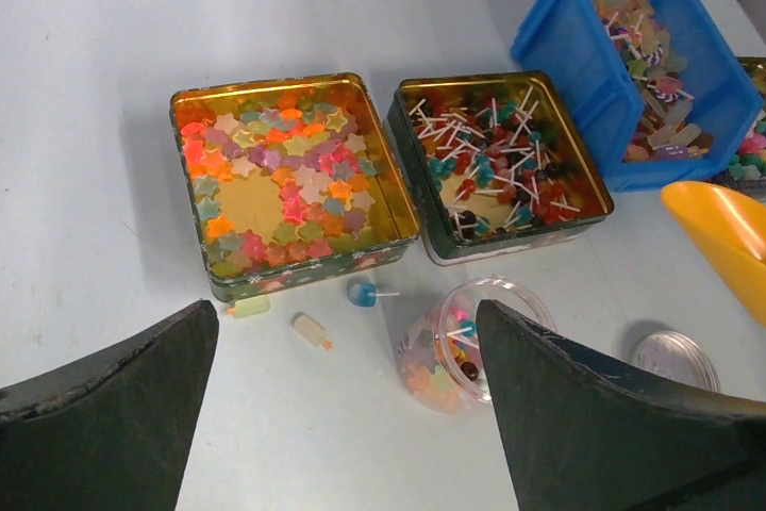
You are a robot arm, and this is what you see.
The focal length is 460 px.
Estimate how much forward motion is left before the fingertips come level with the scoop at pixel (742, 234).
(A) 0.181 metres (B) 0.043 metres (C) 0.021 metres (D) 0.088 metres
D
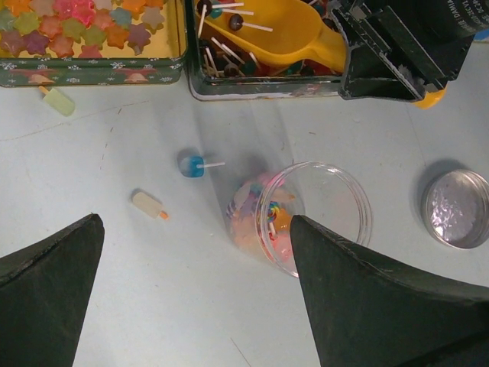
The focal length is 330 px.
Estimate how much forward motion is left before the fingertips come level with the jar at pixel (312, 190).
(A) 0.125 metres (B) 0.559 metres (C) 0.264 metres (D) 1.184 metres
A
